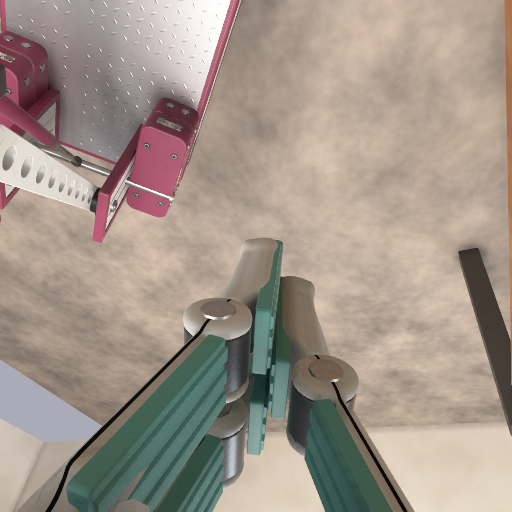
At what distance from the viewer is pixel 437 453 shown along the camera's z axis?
2754 mm

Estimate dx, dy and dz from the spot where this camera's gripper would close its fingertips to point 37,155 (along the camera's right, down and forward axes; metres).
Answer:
(-0.325, -0.167, 0.476)

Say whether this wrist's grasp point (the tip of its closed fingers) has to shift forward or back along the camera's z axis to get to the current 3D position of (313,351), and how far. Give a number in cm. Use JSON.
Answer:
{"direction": "back", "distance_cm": 2.9}

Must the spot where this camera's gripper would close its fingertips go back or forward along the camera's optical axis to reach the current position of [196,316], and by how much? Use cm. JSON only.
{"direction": "back", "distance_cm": 4.4}

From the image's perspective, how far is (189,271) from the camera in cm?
200.7

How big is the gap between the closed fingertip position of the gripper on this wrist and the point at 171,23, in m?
1.04

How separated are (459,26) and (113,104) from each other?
966 mm

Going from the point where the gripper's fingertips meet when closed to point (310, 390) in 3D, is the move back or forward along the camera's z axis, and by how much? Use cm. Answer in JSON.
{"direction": "back", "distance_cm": 4.3}

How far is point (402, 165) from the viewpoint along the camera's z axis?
4.763ft

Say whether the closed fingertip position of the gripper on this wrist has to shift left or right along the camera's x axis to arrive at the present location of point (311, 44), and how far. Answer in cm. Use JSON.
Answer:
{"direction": "right", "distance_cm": 15.5}

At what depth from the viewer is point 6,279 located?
2241 mm

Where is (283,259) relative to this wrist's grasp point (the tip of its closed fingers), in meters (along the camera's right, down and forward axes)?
(0.118, -0.005, 1.736)

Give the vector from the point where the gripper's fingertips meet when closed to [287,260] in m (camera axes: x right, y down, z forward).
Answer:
(0.136, -0.001, 1.738)

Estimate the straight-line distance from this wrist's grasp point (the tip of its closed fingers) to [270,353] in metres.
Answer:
0.03

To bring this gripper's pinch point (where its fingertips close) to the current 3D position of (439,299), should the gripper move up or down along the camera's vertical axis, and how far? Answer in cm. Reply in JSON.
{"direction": "down", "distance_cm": 18.2}

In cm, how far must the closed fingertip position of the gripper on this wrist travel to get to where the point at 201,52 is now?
104.1

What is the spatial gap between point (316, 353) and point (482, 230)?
68.78 inches

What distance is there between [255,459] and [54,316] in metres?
1.87

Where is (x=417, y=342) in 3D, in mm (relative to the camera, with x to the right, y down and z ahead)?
(855, 458, 2203)

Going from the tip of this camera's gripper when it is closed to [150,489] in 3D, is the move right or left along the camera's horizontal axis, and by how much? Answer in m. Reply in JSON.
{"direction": "left", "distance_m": 0.022}
